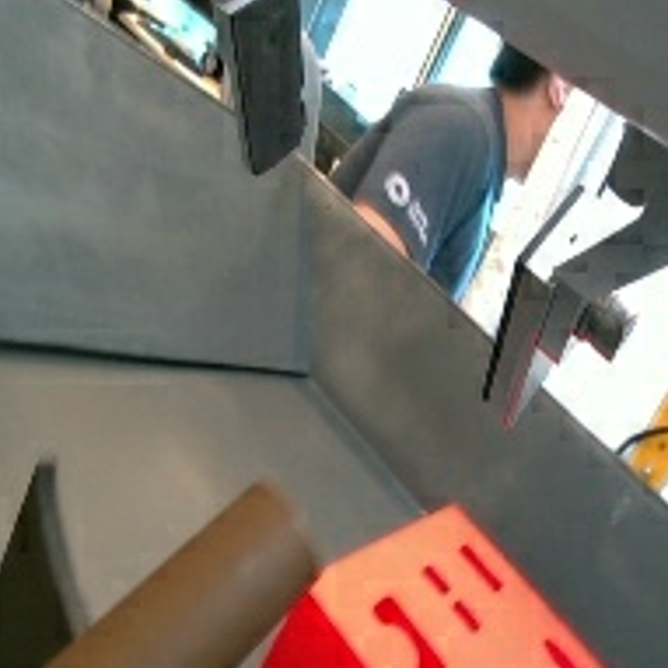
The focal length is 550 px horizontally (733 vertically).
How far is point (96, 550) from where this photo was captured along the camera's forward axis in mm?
278

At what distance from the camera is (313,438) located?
0.52 metres

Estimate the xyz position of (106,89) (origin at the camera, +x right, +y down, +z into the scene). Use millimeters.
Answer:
(-180, -146, 442)

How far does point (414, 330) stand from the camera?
1.931 ft

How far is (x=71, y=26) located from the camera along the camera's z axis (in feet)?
1.39

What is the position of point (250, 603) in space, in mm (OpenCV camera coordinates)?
(-25, 60, 159)

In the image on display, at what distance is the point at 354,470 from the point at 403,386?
0.324ft

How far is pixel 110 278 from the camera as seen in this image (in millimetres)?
417

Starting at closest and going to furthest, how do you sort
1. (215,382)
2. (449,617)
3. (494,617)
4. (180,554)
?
(180,554) < (449,617) < (494,617) < (215,382)

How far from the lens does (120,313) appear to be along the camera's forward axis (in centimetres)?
42.0

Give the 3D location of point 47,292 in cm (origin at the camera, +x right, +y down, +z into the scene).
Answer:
(-19.3, -2.1, 37.3)

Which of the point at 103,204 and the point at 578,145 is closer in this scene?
the point at 103,204

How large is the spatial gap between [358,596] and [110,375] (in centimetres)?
22.2

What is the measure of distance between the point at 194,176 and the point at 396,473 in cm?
29.7

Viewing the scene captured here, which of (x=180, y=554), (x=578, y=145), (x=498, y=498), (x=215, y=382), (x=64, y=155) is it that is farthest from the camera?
(x=578, y=145)

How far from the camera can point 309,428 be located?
53.3 centimetres

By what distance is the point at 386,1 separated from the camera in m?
3.22

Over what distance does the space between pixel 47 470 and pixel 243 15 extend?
0.421ft

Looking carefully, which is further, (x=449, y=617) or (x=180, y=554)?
(x=449, y=617)

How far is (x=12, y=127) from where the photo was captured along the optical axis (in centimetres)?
37.1

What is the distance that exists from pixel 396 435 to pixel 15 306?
1.181 feet

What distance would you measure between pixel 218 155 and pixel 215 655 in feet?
1.48

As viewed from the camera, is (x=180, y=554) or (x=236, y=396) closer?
(x=180, y=554)
